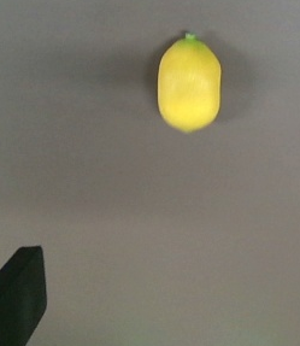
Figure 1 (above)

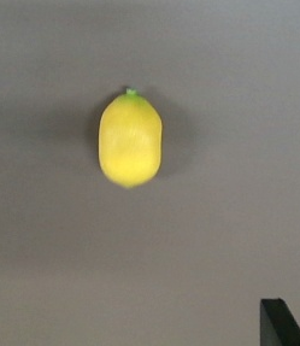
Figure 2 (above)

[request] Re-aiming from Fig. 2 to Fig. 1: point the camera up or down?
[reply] down
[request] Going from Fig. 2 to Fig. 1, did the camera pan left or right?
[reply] left
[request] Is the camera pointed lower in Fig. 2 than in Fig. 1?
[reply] no
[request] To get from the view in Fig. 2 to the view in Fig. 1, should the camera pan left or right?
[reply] left
